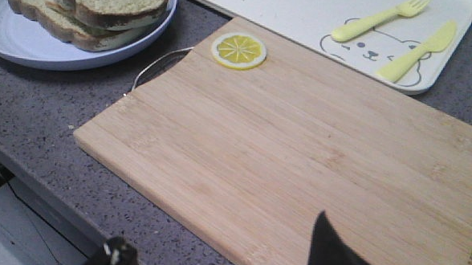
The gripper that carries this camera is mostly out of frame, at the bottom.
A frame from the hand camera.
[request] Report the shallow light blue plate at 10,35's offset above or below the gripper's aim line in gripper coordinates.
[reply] Move 3.9 cm up.
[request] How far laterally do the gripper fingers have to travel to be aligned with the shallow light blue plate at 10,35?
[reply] Estimate: 22.7 cm to the left.
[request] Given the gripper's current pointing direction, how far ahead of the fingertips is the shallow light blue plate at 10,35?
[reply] It's 35.5 cm.
